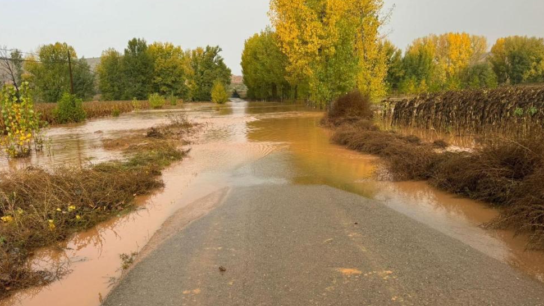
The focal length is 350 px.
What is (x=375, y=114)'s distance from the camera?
67.7 feet

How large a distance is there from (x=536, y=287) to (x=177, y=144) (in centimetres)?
1208

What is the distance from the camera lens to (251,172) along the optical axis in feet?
29.6

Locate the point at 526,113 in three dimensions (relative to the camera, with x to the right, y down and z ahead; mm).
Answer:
(8638, -1335, 11997)

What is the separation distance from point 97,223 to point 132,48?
75.8 metres

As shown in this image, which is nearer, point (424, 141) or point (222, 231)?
point (222, 231)

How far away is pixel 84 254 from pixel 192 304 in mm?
2270

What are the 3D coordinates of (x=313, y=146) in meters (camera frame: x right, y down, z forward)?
(1.49, -0.22, 12.67)

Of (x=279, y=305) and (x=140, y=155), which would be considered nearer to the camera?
(x=279, y=305)

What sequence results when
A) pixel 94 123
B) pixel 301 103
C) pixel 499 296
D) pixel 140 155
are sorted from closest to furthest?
pixel 499 296 < pixel 140 155 < pixel 94 123 < pixel 301 103

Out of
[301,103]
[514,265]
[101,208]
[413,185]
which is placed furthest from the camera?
[301,103]

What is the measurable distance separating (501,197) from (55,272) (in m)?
6.55

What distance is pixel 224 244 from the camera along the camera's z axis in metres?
4.66

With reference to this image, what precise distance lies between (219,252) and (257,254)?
1.63ft

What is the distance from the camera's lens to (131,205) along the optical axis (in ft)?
21.6

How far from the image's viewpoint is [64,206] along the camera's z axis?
584cm

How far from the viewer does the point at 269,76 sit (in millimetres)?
48199

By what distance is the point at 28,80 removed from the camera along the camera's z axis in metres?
66.0

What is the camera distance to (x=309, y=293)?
3381 millimetres

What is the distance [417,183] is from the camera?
739 centimetres

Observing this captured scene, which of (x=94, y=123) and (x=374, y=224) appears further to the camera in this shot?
(x=94, y=123)

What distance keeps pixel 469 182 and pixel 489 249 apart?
236 cm

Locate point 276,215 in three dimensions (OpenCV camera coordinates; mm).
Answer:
(73, 1004, 5691)
